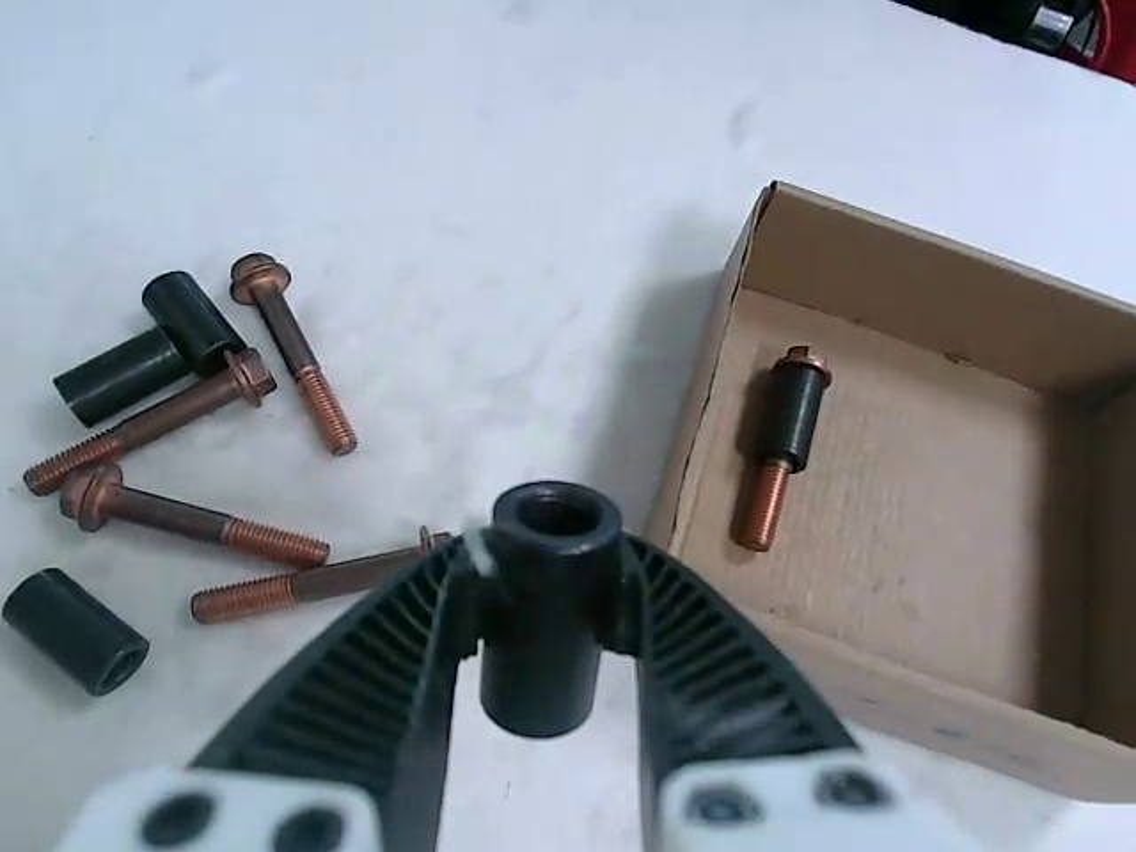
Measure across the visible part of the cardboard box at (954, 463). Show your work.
True span ~ 15.3 cm
Edge pixels: (865, 724), (1022, 267)
Span in the image = sqrt((1022 - 865)**2 + (724 - 267)**2) = 483 px
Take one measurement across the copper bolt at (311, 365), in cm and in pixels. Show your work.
True span ~ 7.3 cm
Edge pixels: (244, 258), (356, 437)
Span in the image = sqrt((356 - 244)**2 + (437 - 258)**2) = 211 px
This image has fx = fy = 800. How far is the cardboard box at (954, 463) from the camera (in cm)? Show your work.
Distance = focal length * true span / span in the image = 800 * 15.3 / 483 = 25.3 cm
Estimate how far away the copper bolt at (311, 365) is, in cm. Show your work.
Distance = focal length * true span / span in the image = 800 * 7.3 / 211 = 27.7 cm
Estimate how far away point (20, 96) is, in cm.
30.3
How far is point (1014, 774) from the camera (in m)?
0.237
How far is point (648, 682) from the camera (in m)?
0.095
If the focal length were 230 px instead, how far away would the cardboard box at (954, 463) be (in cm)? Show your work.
Distance = focal length * true span / span in the image = 230 * 15.3 / 483 = 7.3 cm
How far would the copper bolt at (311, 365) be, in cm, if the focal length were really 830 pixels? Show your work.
Distance = focal length * true span / span in the image = 830 * 7.3 / 211 = 28.7 cm
